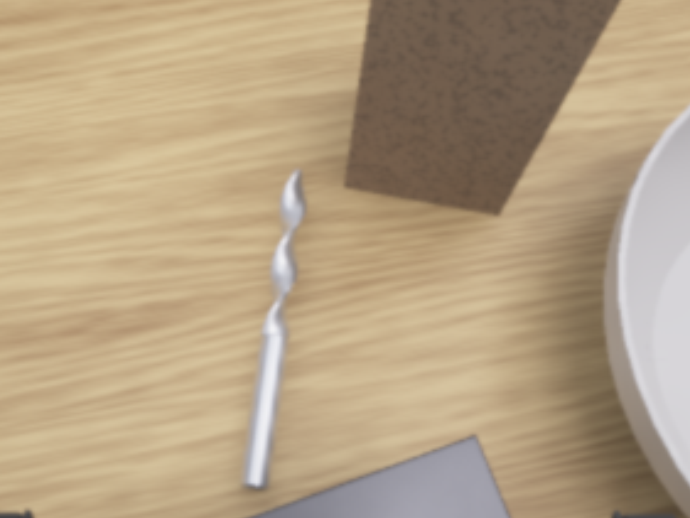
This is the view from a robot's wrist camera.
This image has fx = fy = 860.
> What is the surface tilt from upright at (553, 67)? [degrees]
0°
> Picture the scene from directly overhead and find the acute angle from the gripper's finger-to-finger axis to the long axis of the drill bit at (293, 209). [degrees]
84°
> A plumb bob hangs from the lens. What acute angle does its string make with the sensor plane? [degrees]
69°
